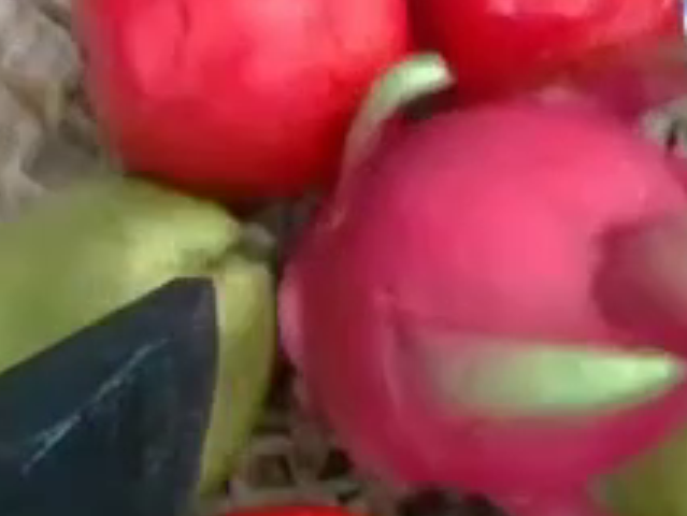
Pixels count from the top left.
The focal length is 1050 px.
<question>i need the depth for pixel x=269, y=66
Reply in plain English.</question>
<answer>It's about 219mm away.</answer>
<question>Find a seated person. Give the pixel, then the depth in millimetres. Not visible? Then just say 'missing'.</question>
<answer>missing</answer>
<question>At which pixel can you see a pink dragon fruit, and how far away, in millimetres? Not visible? Then just say 'missing'.</question>
<answer>x=514, y=288, 199mm</answer>
